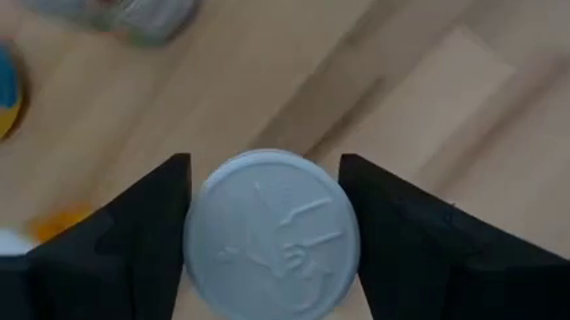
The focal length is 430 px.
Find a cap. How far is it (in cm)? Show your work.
Location: (271, 226)
Opposite edges: (208, 179), (335, 306)
Apparent span = √((335 - 208)² + (306 - 179)²) = 180 px
Real span ≈ 3.7 cm
Depth = focal length × real span / apparent span = 430 × 3.7 / 180 = 8.8 cm
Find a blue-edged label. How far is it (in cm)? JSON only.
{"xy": [0, 82], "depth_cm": 23.0}
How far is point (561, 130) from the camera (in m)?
0.24
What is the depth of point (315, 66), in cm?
22.3
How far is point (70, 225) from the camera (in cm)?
22.4
